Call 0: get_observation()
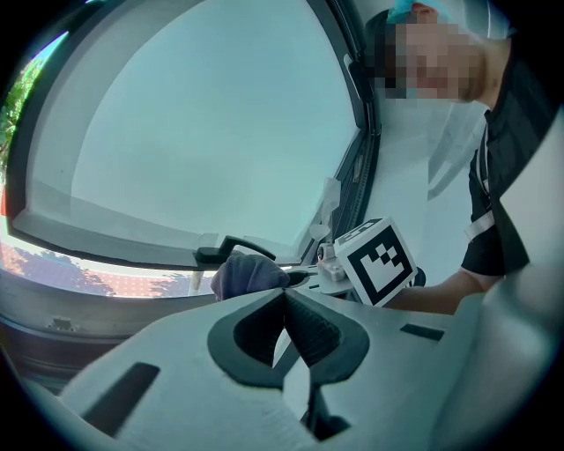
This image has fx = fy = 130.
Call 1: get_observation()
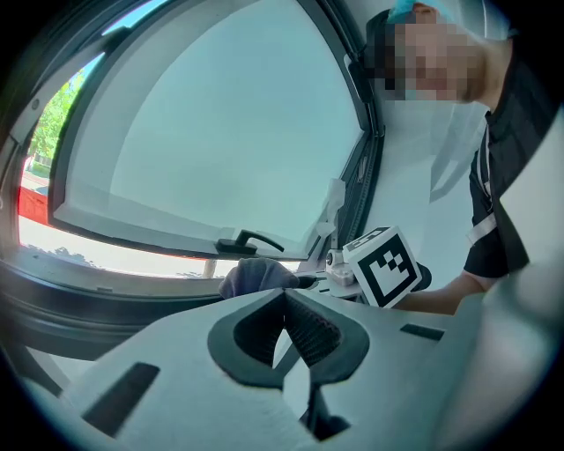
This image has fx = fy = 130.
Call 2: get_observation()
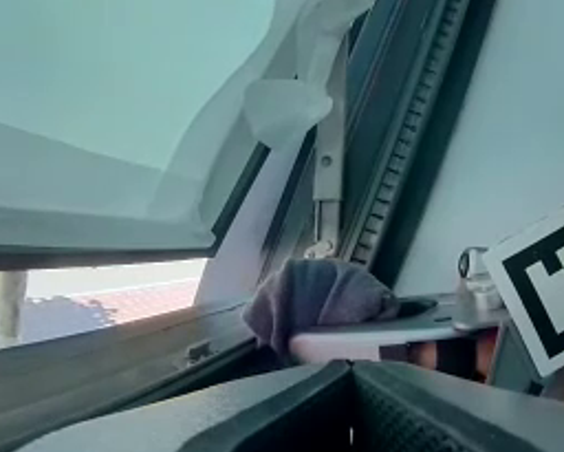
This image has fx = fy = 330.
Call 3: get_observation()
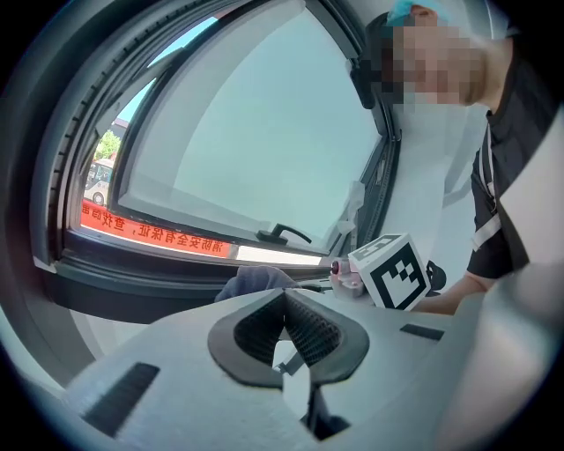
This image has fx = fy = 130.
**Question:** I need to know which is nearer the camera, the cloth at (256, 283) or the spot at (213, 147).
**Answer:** the cloth at (256, 283)

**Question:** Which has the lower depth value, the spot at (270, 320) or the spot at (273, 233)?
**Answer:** the spot at (270, 320)

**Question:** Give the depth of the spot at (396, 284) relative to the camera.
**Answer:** 9 cm

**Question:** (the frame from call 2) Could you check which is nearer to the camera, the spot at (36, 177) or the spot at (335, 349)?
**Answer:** the spot at (335, 349)

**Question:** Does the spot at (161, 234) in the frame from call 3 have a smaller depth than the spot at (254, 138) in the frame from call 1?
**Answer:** yes

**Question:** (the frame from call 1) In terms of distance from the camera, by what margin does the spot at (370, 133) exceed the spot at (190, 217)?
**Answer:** 30 cm

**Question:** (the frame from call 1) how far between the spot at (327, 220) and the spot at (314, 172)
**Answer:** 23 cm

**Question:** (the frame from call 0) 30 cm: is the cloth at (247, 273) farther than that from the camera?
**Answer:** no

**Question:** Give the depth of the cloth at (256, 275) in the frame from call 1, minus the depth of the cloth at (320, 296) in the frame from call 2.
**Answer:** -5 cm

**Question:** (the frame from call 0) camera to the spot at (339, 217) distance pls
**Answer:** 55 cm

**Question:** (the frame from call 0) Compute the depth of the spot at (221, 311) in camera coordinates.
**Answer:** 7 cm

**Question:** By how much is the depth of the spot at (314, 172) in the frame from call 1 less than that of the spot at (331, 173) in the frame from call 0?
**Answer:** 8 cm

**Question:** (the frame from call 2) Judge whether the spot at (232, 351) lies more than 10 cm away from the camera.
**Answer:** yes

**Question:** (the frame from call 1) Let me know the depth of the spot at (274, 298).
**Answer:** 9 cm

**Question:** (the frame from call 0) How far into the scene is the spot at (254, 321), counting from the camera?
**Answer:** 7 cm

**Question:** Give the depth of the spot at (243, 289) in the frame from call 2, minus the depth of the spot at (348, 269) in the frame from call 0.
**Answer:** 32 cm

